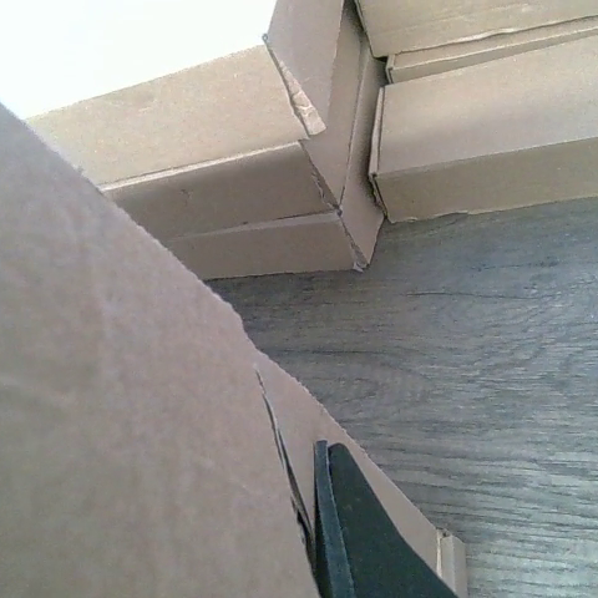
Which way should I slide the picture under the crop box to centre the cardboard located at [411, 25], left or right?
Left
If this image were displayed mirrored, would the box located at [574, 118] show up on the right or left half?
Left
